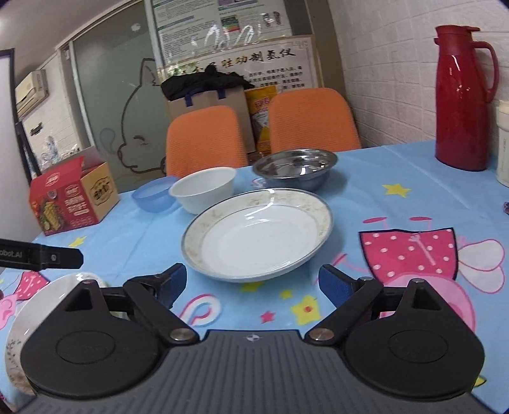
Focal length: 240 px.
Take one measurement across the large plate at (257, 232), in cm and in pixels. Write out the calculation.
Actual size ≈ 16.6 cm
Opposite edges: (183, 257), (331, 214)
Size in pixels = √((331 - 183)² + (257 - 214)²) = 154 px
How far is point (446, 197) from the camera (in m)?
0.271
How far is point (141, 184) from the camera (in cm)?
164.3
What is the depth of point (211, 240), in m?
0.296
